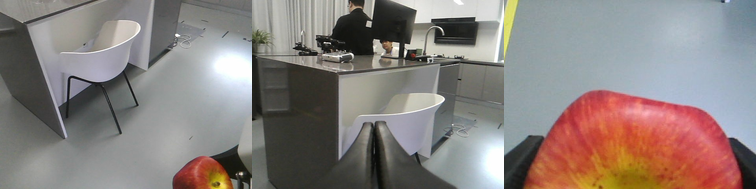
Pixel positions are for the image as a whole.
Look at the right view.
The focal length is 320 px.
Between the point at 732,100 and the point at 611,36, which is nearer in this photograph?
the point at 732,100

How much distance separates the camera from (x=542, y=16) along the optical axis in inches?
59.86

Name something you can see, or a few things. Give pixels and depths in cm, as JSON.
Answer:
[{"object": "apple", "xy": [631, 162], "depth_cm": 9.6}]

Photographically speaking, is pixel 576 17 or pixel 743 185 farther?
pixel 576 17

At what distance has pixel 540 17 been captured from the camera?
4.987ft

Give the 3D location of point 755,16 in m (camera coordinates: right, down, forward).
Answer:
(0.541, -0.339, 1.379)

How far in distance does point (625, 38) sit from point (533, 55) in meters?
0.42

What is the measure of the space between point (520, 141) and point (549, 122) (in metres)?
0.13

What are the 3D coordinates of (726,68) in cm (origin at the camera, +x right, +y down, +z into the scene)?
(39.2, -10.5, 129.7)

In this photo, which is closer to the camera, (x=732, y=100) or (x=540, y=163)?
(x=540, y=163)

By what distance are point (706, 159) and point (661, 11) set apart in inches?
55.68

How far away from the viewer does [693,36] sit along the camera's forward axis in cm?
137.4

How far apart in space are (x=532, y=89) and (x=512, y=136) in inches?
8.23

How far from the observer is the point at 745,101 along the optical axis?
1.23m

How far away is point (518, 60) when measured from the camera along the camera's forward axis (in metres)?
1.44

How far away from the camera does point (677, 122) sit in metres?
0.10

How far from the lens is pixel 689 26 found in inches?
54.93

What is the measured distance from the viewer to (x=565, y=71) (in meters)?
1.39
